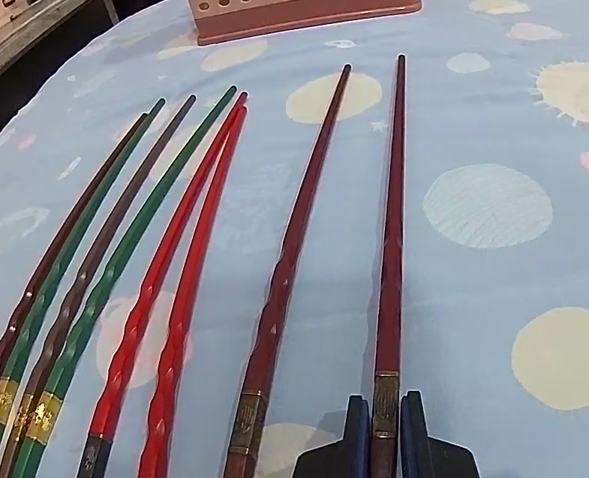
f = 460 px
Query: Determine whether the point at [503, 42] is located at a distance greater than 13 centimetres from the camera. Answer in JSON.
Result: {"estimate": true}
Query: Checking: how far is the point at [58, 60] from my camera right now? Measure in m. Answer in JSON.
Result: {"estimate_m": 0.606}
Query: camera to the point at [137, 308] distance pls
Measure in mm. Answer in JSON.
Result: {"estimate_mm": 171}
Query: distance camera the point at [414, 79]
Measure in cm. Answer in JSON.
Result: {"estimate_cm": 23.9}
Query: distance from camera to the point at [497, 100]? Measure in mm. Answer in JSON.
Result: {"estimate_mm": 210}
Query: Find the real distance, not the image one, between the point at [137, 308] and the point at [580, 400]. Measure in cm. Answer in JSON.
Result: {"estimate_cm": 15.5}
